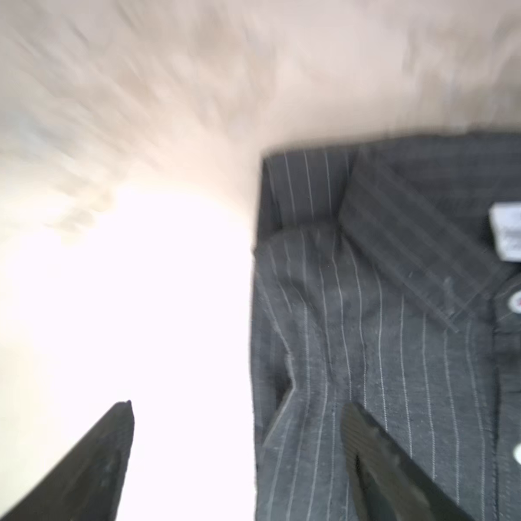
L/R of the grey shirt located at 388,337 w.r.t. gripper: right
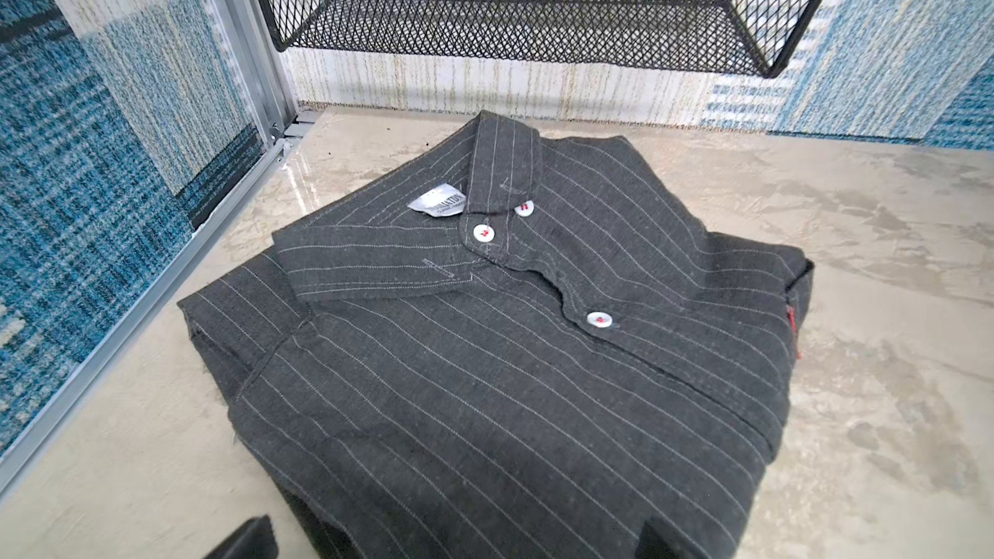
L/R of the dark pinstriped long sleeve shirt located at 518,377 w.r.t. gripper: right
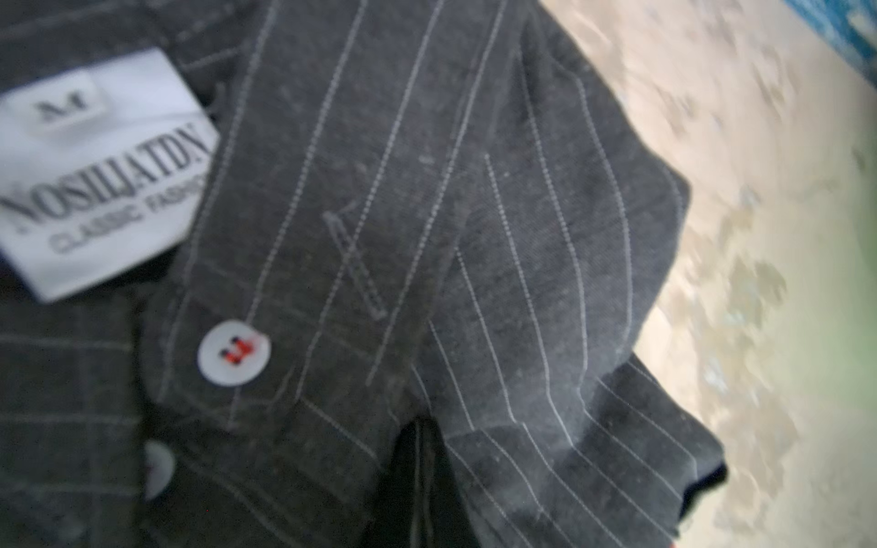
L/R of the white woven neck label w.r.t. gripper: left
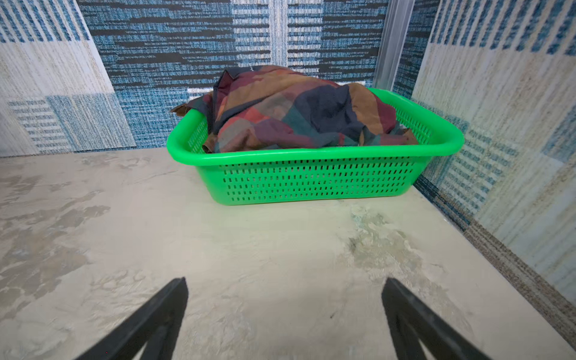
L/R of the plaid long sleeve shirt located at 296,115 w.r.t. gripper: right
